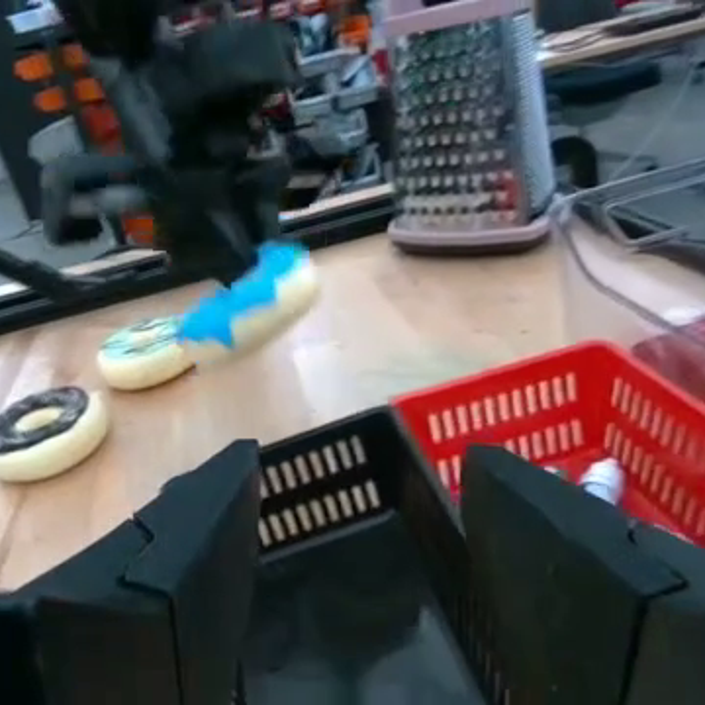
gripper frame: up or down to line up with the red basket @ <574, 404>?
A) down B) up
A) down
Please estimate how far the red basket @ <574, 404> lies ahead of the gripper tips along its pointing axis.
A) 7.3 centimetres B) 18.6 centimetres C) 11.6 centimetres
B) 18.6 centimetres
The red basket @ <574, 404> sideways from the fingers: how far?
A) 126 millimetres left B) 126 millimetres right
B) 126 millimetres right
